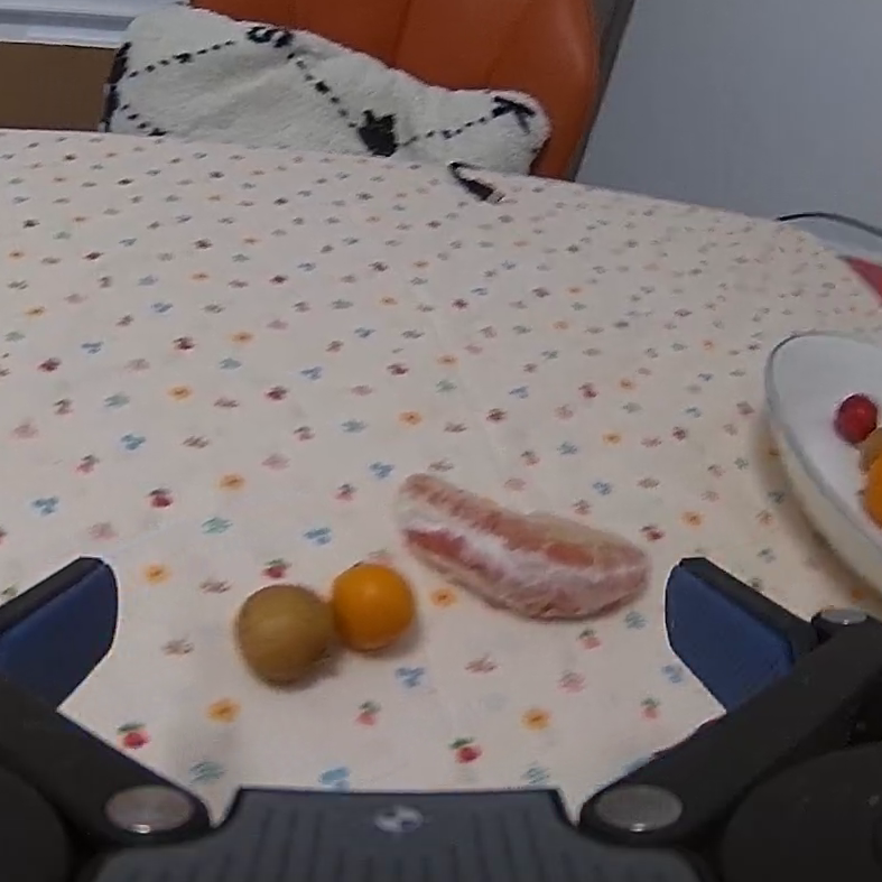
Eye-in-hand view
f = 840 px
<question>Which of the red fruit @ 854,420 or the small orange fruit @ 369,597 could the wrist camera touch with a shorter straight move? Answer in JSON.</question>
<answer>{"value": "the small orange fruit"}</answer>
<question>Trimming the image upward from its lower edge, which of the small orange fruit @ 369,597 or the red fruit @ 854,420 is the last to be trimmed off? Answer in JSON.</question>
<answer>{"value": "the red fruit"}</answer>
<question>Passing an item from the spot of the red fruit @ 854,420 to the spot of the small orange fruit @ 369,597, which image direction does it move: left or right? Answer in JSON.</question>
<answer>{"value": "left"}</answer>
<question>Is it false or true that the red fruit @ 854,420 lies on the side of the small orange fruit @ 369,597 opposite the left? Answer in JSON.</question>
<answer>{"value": "true"}</answer>
